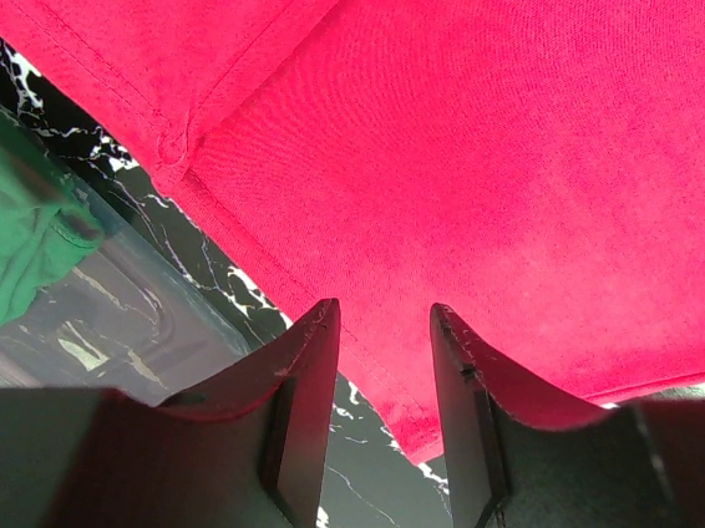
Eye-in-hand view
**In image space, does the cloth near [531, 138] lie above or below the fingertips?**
above

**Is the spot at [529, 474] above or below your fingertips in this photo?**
below

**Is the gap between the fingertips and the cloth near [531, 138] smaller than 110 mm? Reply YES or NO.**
YES

